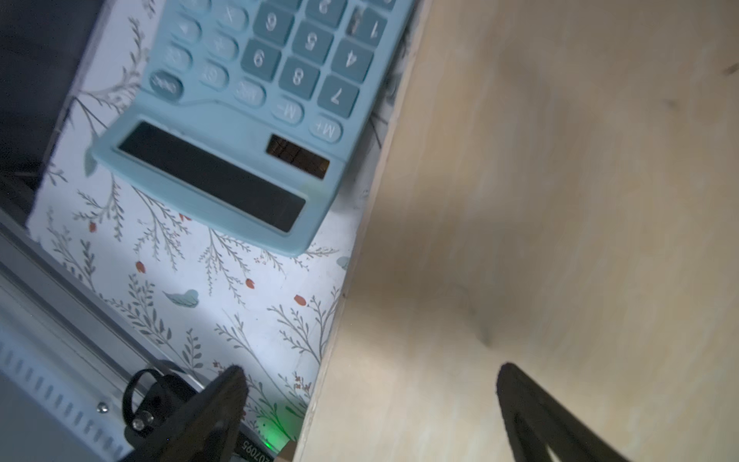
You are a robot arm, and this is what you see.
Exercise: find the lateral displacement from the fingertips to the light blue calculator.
6.9 cm to the left
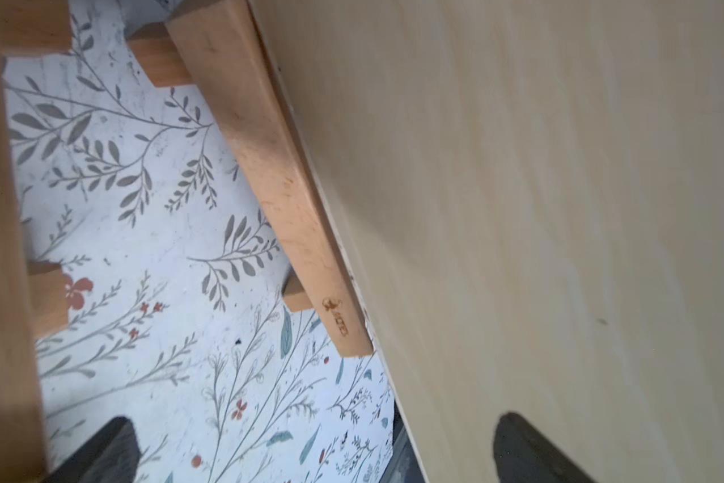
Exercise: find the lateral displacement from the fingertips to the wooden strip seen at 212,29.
2.8 cm to the left
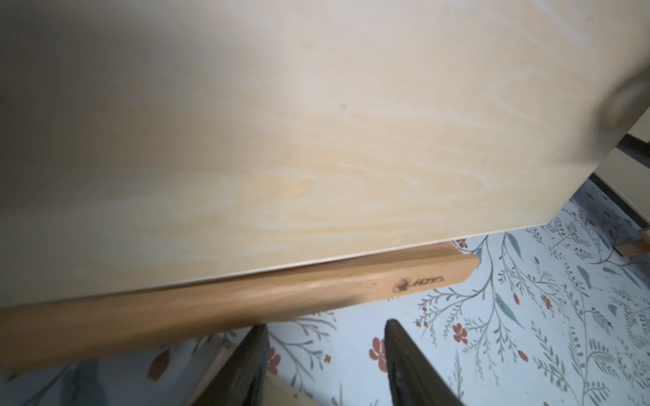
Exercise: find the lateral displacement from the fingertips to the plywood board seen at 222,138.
2.6 cm to the left
